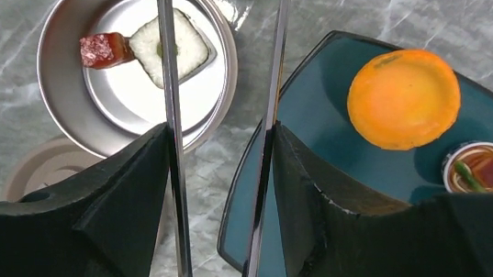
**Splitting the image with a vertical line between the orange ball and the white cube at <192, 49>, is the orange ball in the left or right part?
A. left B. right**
B

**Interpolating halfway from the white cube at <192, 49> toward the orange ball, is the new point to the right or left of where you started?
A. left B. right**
B

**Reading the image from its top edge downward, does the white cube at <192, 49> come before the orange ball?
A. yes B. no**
A

